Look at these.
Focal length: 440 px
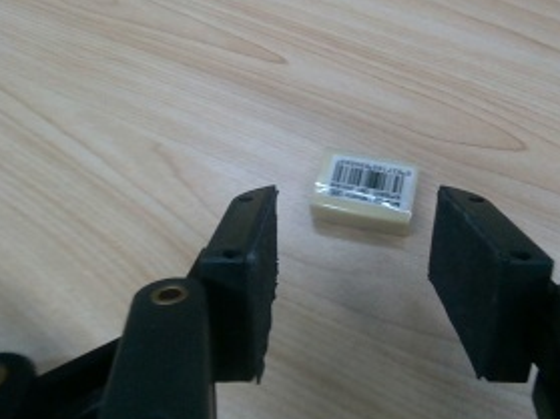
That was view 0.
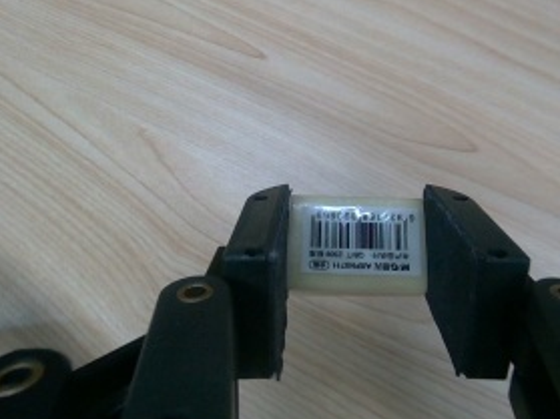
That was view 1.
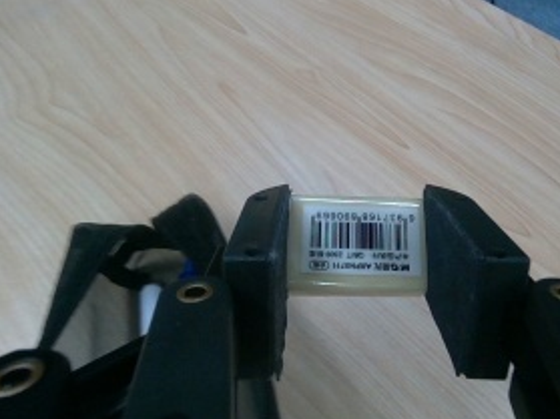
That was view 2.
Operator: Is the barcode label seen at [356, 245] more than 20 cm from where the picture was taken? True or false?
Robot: false
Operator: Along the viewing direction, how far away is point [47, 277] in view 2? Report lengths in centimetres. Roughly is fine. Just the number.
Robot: 27
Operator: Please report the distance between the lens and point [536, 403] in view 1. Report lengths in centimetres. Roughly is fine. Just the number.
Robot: 6
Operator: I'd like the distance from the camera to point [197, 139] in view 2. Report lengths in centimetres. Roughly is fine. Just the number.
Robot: 32
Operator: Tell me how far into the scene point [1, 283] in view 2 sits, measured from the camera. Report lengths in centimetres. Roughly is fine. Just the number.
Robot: 27
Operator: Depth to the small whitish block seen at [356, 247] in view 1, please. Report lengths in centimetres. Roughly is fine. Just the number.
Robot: 10
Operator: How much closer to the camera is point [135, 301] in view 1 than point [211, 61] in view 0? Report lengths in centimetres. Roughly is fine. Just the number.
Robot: 3
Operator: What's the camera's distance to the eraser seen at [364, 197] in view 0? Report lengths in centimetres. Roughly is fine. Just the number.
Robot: 14
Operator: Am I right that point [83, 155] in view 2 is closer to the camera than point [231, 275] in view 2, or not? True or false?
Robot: false
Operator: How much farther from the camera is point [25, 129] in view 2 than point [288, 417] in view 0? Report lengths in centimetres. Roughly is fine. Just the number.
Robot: 20
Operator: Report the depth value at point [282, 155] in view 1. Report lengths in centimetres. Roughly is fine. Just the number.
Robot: 17
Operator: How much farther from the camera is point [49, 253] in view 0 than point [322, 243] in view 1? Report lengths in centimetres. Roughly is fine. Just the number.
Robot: 6
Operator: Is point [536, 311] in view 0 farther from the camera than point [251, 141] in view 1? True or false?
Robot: false
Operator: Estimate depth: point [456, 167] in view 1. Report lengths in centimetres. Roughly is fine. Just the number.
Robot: 16
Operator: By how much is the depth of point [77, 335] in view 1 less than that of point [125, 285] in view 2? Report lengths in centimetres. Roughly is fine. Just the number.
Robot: 10
